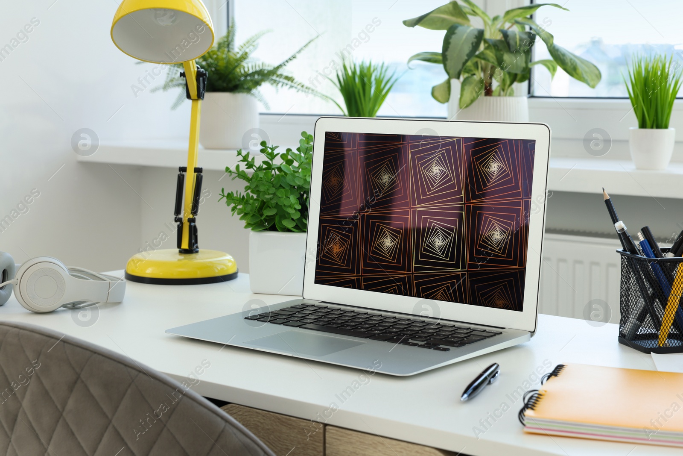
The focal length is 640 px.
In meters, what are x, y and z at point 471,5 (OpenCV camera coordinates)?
(0.31, -0.52, 1.51)

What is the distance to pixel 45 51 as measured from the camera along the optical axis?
6.34 ft

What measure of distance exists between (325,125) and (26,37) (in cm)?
129

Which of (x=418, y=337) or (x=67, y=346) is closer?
(x=67, y=346)

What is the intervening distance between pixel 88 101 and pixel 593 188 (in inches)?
62.5

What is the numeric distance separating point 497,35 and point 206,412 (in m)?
1.30

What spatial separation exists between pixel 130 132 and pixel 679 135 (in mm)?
1744

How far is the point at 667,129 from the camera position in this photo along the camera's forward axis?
140 centimetres

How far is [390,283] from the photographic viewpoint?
0.92m

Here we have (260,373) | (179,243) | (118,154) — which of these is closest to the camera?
(260,373)

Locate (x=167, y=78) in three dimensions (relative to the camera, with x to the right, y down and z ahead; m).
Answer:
(-0.62, -0.53, 2.26)

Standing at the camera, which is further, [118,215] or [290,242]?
[118,215]

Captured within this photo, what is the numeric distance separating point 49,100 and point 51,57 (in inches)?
5.0

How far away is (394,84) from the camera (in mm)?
1970

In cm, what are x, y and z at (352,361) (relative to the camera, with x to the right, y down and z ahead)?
(1, 14, 70)

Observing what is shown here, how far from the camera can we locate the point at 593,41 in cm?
167

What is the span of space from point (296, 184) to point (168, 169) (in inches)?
53.7

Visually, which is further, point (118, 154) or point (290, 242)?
point (118, 154)

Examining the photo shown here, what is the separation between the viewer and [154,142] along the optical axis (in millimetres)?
2203

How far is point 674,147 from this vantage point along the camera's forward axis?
1.58 meters

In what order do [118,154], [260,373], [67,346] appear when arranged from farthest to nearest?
[118,154], [260,373], [67,346]

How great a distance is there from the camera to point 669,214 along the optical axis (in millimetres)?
1472

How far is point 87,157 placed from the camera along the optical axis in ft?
6.90
